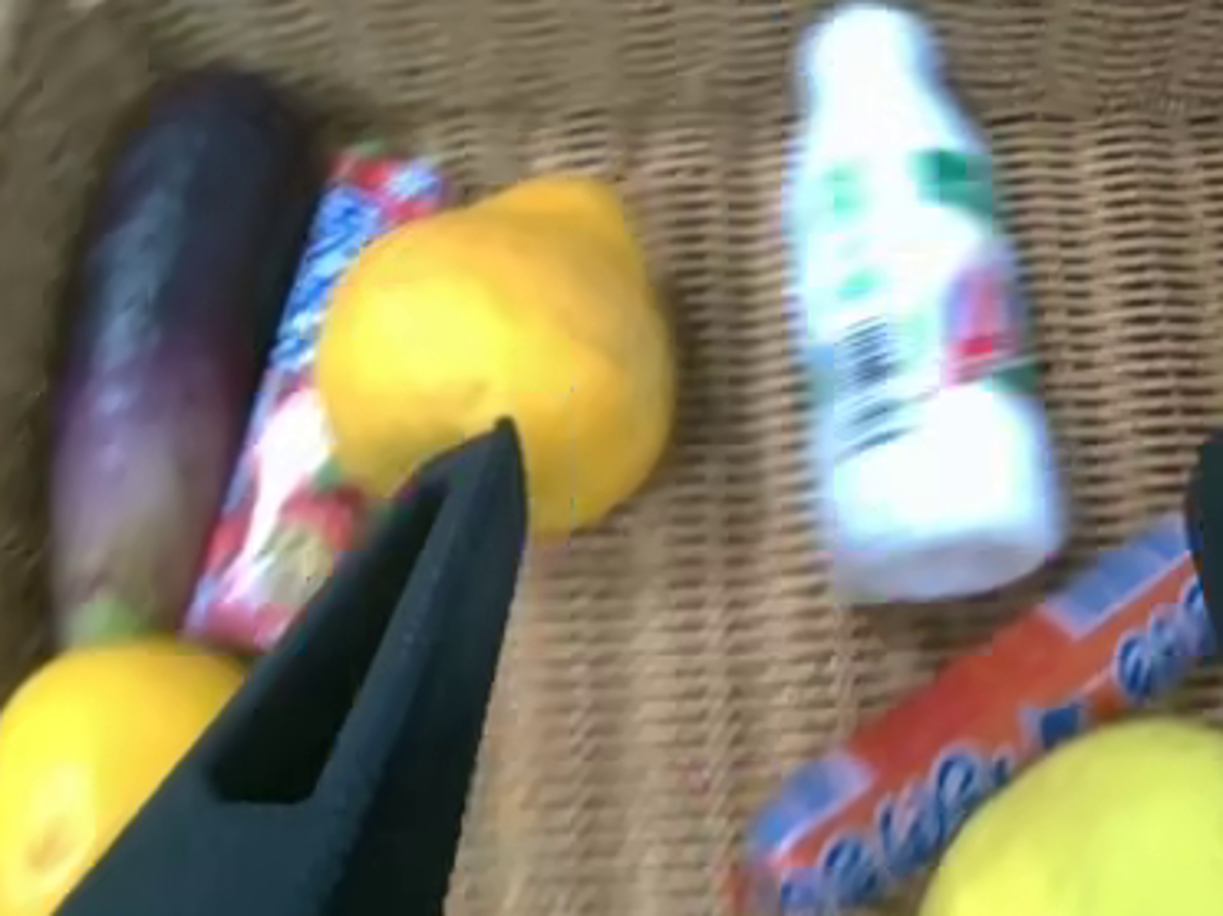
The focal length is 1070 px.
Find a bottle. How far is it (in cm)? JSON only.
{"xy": [931, 446], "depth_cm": 20.9}
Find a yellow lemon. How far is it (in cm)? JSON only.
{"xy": [492, 314], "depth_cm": 20.2}
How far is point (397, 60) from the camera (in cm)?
27.3
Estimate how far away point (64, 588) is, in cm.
21.6
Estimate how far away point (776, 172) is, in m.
0.285
